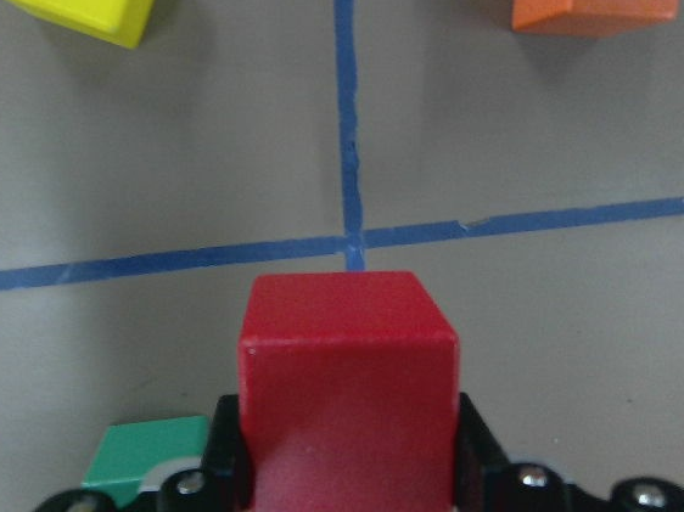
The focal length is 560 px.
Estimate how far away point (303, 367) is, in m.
0.129
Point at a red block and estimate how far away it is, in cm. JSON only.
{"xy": [347, 354], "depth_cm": 12.9}
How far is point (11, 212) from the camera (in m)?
0.260
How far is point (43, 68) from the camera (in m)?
0.252
